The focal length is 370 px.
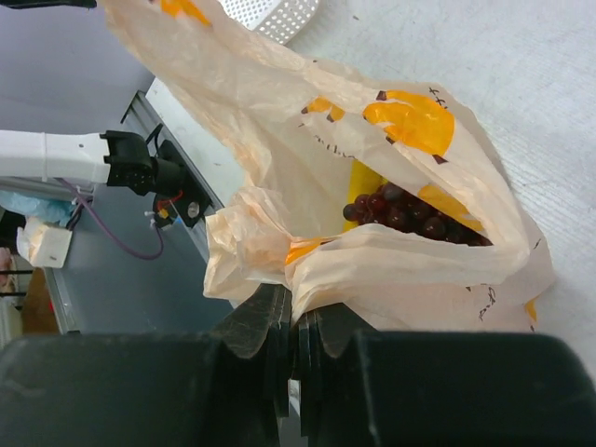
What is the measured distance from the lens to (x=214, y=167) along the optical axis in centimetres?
64.1

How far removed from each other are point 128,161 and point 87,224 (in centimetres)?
42.0

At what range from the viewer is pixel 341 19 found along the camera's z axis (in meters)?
0.52

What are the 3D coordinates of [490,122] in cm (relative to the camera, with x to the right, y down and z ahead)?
(20.6, -10.6, 38.6)

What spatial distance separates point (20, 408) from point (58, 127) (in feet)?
3.05

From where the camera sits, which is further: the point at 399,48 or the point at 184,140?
the point at 184,140

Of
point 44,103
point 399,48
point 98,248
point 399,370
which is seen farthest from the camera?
point 98,248

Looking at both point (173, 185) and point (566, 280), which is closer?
point (566, 280)

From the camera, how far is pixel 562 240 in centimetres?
33.5

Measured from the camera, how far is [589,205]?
1.073 ft

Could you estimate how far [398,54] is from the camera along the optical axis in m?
0.46

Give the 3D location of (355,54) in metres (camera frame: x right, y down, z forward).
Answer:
(0.081, -0.230, 0.500)

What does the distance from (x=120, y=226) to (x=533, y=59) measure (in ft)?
2.55

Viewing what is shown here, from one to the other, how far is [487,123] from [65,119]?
2.679 feet

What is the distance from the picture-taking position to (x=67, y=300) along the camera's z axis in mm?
898

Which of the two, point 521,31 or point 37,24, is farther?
point 37,24

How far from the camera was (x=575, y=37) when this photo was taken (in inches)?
13.81

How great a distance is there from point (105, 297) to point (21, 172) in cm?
37.0

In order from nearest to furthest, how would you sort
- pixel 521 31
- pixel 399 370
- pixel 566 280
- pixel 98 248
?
pixel 399 370 < pixel 566 280 < pixel 521 31 < pixel 98 248

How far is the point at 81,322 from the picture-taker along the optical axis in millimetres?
844

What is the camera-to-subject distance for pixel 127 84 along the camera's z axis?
810 millimetres

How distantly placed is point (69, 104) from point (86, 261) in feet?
1.17

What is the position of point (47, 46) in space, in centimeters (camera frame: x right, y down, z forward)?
(-46.5, -33.0, 67.9)
